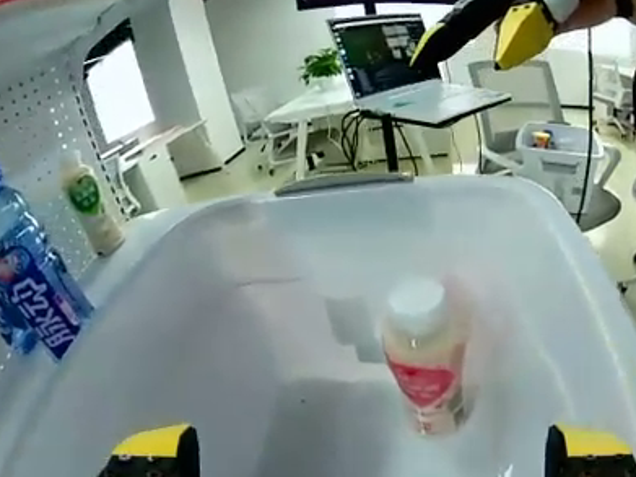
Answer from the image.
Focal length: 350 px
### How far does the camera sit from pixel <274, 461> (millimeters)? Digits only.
301

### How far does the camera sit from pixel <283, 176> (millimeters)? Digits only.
3314

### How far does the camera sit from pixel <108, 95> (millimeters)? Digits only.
4617

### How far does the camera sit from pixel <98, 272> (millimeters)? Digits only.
440

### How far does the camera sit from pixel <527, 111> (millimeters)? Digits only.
1173

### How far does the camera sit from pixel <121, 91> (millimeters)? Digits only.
4458

